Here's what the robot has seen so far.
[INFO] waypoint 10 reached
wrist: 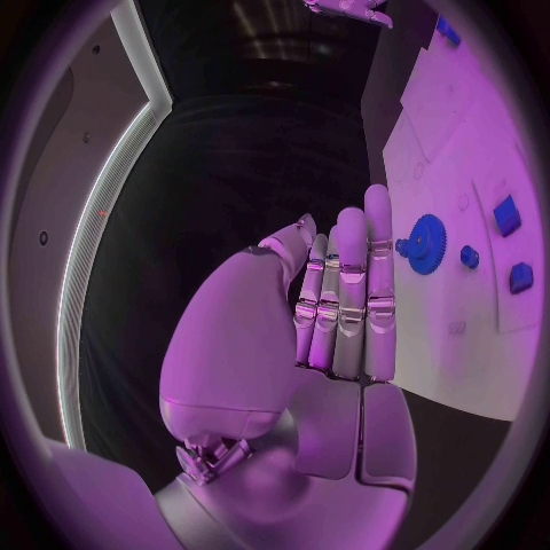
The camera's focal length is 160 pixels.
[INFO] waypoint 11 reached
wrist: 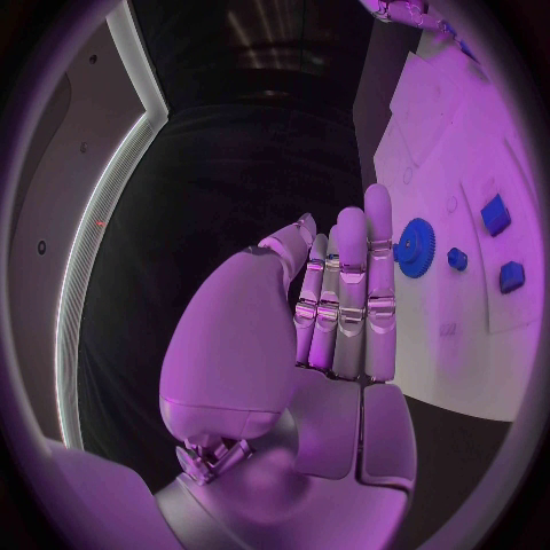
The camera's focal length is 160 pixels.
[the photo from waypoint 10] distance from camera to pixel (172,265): 645mm
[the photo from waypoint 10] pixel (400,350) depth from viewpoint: 170mm
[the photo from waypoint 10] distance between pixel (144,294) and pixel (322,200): 950mm
